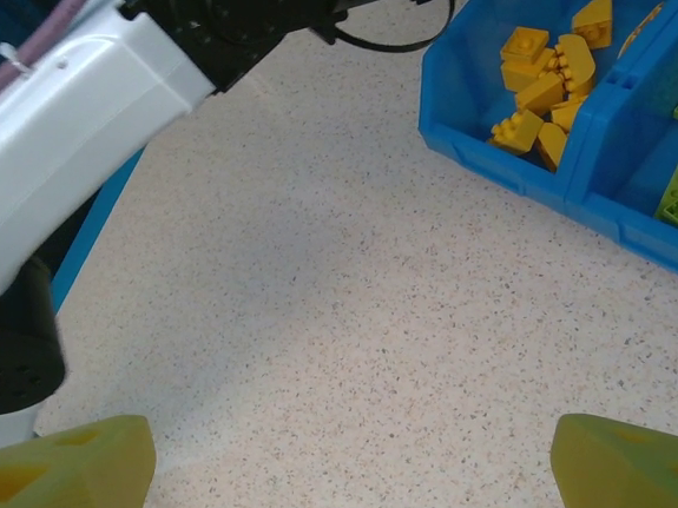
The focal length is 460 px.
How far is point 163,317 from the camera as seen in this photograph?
57.8 cm

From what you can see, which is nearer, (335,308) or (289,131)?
(335,308)

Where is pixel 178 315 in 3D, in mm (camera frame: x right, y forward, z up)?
(-197, 566, -76)

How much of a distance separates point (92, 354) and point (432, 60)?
55.2cm

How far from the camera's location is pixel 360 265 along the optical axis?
1.548ft

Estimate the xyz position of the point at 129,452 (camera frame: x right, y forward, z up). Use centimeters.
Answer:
(-3.8, 8.3, -3.6)

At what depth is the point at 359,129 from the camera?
0.549 metres

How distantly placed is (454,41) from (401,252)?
0.193 meters

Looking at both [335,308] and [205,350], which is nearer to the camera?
[335,308]

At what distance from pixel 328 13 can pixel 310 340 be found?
31.2cm

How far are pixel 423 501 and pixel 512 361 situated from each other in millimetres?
132

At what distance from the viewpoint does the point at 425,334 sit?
1.349 feet

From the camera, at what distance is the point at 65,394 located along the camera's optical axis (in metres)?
0.608

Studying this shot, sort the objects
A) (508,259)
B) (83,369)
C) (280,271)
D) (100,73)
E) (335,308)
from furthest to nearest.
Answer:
(83,369)
(280,271)
(335,308)
(508,259)
(100,73)

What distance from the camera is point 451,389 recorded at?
15.01 inches

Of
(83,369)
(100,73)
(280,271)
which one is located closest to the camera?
(100,73)

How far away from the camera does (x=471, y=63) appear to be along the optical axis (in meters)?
0.419

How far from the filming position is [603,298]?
35.5 centimetres

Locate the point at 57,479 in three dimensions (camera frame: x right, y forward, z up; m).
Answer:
(-0.040, 0.065, -0.032)

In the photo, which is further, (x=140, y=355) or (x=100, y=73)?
(x=140, y=355)

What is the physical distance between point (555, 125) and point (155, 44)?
32.6 cm

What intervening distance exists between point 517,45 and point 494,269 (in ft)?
0.701

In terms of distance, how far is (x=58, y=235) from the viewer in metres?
0.751
